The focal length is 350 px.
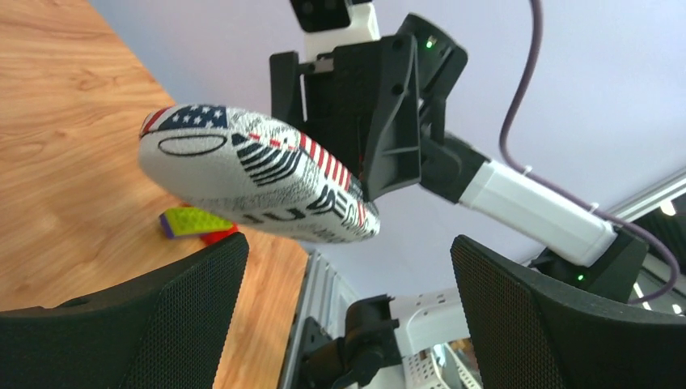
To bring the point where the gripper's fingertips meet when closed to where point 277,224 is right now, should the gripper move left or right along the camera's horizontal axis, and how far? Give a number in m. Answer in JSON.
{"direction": "left", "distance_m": 0.029}

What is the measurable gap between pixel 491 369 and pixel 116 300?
10.6 cm

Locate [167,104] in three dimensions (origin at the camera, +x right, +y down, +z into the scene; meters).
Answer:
(-0.306, -0.156, 0.583)

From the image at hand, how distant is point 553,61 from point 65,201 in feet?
2.384

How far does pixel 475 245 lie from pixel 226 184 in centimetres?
9.0

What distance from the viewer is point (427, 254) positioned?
29.99 inches

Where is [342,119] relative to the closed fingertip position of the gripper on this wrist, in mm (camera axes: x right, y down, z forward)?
(-4, -76, 108)

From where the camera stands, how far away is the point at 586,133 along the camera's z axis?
0.650m

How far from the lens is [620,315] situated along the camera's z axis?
0.215 feet

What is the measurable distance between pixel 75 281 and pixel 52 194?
8.9 cm

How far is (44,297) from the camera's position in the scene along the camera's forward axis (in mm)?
266

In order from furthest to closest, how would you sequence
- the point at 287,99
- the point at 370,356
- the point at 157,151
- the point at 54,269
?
the point at 370,356 → the point at 54,269 → the point at 287,99 → the point at 157,151

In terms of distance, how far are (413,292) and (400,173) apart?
619 mm

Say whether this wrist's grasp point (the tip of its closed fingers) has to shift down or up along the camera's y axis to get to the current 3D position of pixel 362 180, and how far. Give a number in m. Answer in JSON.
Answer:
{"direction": "up", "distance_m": 0.028}

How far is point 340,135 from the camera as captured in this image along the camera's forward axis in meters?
0.259

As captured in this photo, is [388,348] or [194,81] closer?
[388,348]

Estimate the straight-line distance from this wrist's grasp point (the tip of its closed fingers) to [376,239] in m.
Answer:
0.611

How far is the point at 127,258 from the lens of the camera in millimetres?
348

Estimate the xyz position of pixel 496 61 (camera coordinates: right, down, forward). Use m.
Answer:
(0.258, -0.238, 0.609)

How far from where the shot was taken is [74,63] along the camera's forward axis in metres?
0.443

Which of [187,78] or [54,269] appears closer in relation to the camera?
[54,269]

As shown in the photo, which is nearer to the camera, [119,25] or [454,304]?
[454,304]

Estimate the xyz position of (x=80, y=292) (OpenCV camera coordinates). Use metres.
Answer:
(-0.226, 0.079, 0.291)

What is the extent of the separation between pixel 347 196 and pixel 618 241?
1.181 ft

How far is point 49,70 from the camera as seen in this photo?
403mm

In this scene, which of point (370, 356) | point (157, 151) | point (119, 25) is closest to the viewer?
point (157, 151)

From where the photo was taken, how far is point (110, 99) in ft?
1.527
